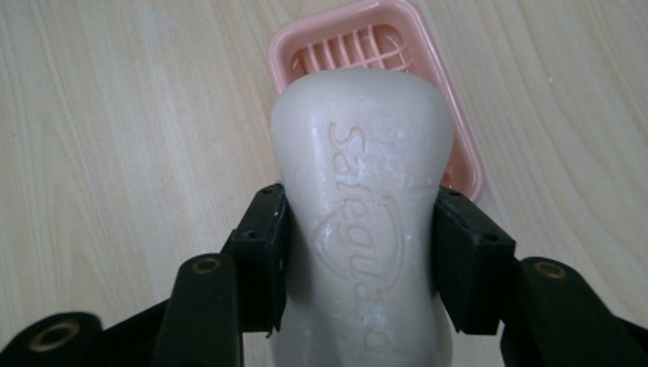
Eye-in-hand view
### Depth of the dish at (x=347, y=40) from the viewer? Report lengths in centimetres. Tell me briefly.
Roughly 18.0cm from the viewpoint.

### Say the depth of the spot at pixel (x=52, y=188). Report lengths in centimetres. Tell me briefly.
19.6cm from the camera.

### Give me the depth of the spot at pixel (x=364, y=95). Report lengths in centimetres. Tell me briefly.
6.9cm or so.

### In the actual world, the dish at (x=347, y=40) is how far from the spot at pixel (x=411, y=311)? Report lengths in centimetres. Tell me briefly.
Approximately 15.4cm.

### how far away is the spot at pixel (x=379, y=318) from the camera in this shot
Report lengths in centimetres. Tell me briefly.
6.4cm.

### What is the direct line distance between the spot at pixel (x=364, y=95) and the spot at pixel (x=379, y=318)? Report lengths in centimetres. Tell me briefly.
Straight line: 4.5cm.

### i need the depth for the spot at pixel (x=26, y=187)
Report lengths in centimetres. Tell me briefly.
About 19.6cm.

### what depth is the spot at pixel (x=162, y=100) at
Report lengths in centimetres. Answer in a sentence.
I'd say 20.1cm.

